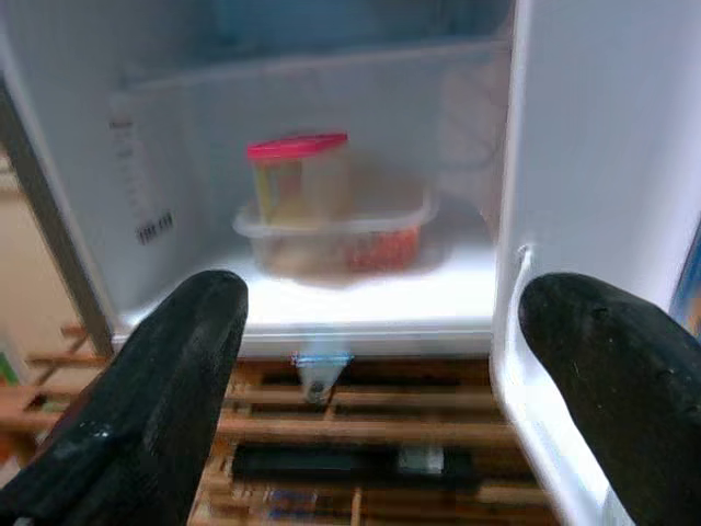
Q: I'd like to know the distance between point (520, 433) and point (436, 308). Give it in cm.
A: ~17.3 cm.
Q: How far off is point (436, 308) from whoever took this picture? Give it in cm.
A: ~35.9 cm.
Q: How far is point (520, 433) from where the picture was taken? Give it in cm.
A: ~19.0 cm.
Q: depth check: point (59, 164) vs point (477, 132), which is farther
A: Point (477, 132).
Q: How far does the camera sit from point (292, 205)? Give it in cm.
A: ~37.3 cm.
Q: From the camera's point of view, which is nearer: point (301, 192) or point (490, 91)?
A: Point (301, 192).
